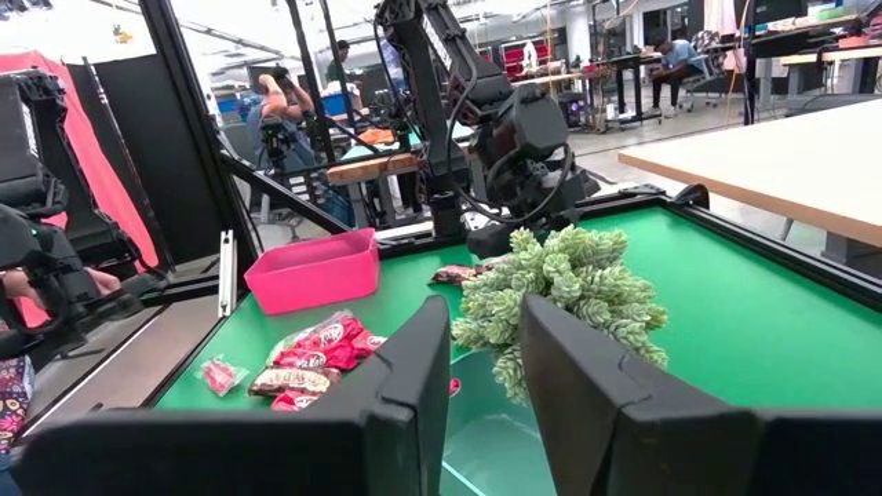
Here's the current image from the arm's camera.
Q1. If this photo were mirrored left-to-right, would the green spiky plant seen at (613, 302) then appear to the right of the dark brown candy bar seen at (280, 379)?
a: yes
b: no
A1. b: no

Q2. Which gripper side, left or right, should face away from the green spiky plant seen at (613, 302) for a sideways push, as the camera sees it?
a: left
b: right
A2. a: left

